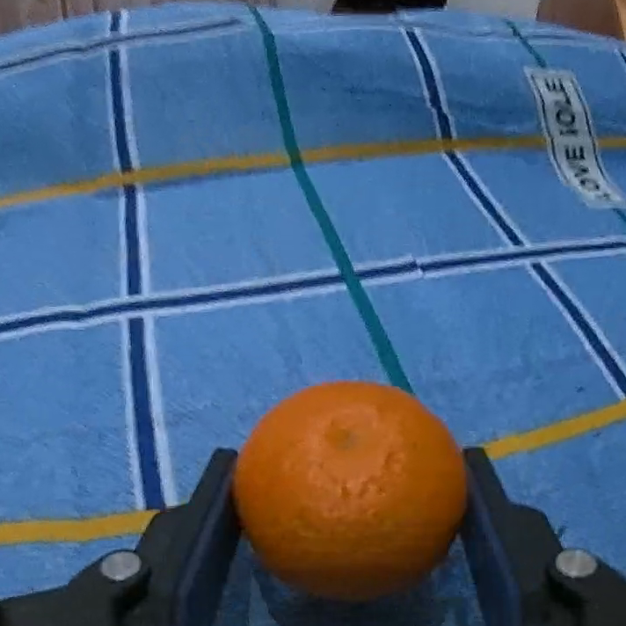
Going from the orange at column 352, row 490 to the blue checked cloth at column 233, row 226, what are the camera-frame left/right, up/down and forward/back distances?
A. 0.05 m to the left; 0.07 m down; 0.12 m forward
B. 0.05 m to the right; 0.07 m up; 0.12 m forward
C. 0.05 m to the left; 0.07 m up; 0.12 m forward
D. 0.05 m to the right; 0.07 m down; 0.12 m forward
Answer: C.
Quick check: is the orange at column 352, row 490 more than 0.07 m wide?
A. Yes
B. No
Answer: B.
